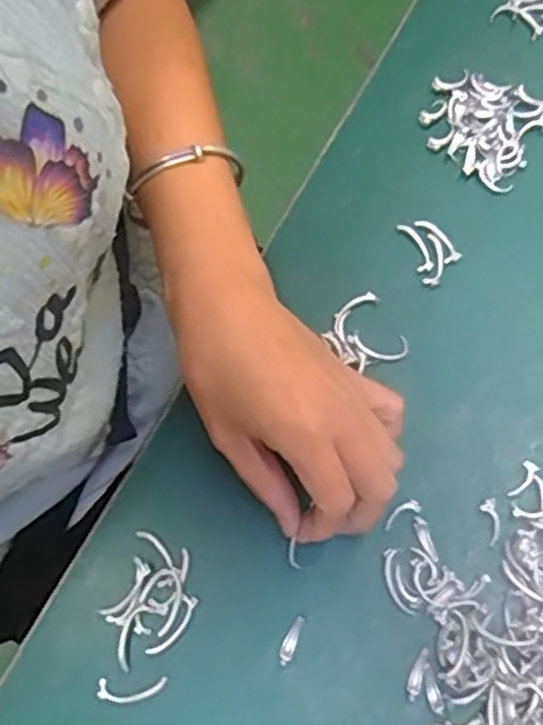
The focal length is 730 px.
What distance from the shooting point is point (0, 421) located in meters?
0.272

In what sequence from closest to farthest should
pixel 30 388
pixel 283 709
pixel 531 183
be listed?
pixel 30 388
pixel 283 709
pixel 531 183

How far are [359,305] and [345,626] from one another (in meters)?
0.156

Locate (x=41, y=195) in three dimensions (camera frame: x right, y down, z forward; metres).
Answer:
(-0.074, -0.054, 0.237)

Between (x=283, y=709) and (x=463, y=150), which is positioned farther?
(x=463, y=150)

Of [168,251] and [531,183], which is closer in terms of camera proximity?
[168,251]

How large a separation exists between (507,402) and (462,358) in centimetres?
3.1

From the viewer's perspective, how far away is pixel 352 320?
377 mm

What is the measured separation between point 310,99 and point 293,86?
0.044 m

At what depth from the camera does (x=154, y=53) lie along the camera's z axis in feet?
1.198

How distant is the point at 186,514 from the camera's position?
356mm

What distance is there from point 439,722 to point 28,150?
0.284 m

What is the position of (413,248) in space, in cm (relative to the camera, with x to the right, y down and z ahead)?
(7.6, -6.1, 38.6)

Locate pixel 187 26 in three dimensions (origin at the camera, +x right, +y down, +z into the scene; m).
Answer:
(-0.045, -0.178, 0.380)

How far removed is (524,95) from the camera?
1.319 ft

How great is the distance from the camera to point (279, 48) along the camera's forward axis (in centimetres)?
134.3

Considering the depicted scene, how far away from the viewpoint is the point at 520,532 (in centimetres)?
34.2

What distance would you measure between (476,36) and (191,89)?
17.7cm

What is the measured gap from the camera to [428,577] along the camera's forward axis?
341 mm

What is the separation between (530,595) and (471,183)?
0.700 feet

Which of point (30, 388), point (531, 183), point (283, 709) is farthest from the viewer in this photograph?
point (531, 183)

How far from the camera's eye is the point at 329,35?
130.0cm

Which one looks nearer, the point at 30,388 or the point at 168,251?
the point at 30,388
